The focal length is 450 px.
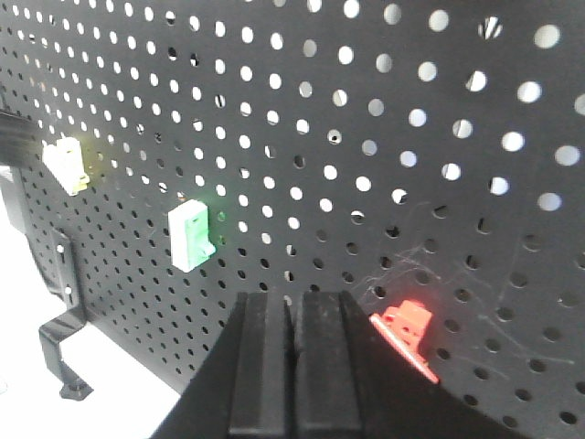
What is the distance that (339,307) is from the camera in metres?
0.11

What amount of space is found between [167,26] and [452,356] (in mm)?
202

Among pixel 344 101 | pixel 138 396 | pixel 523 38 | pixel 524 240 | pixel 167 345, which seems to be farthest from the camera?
pixel 138 396

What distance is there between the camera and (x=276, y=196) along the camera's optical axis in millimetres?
218

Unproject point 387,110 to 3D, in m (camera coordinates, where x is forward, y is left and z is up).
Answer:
(0.170, -0.036, 0.036)

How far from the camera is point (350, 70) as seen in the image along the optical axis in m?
0.17

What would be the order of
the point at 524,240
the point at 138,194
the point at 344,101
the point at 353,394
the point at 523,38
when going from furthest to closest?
the point at 138,194
the point at 344,101
the point at 524,240
the point at 523,38
the point at 353,394

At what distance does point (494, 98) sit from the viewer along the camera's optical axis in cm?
14.8

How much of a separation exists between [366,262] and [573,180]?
86 mm

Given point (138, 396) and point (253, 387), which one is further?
point (138, 396)

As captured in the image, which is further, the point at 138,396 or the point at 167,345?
the point at 138,396

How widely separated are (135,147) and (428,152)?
0.18 m

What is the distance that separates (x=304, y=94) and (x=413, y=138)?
5.0 cm

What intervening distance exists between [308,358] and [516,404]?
0.14m

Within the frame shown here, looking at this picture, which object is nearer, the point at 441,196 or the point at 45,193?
the point at 441,196

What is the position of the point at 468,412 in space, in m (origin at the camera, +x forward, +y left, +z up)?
(0.066, -0.026, -0.030)

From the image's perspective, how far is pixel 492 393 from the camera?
187mm

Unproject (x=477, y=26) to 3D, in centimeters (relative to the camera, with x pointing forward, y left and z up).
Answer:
(14.3, -5.9, 5.6)

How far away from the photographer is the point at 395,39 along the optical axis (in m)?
0.16

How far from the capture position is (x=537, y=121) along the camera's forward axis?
0.14 meters

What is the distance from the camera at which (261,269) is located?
0.24 m

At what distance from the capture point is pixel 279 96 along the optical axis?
198mm

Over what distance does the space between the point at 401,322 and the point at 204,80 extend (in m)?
0.14
